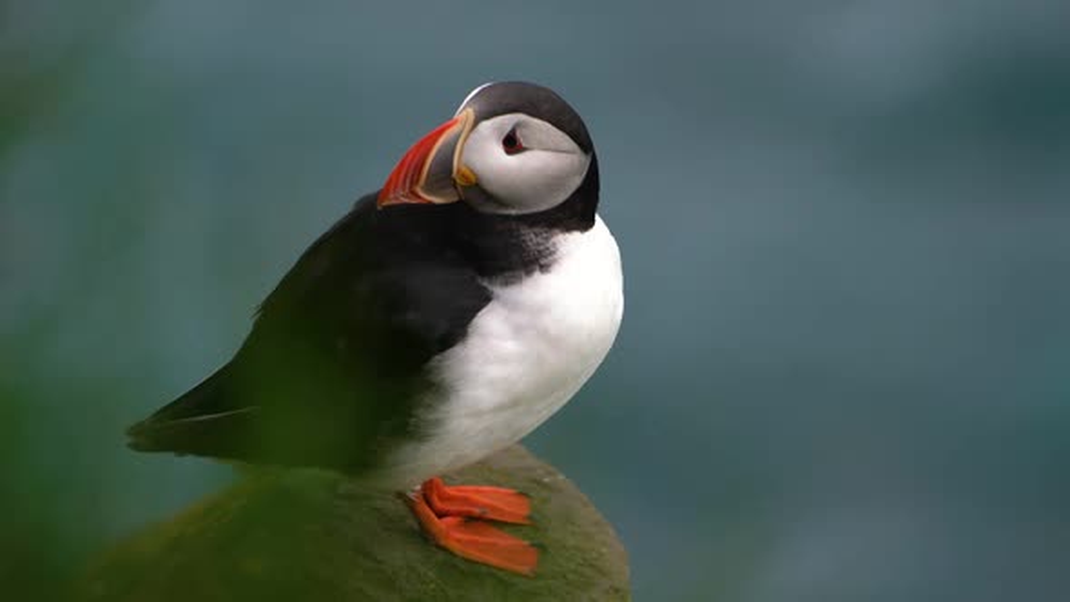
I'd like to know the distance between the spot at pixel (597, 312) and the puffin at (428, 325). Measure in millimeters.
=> 75 mm.
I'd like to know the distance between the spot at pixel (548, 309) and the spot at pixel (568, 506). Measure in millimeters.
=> 206 mm.
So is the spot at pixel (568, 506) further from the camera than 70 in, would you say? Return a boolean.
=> False
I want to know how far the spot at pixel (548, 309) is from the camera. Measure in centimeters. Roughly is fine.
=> 75 cm.
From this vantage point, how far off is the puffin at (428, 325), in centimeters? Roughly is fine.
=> 74 cm.
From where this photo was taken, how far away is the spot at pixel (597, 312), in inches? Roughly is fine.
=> 30 in.
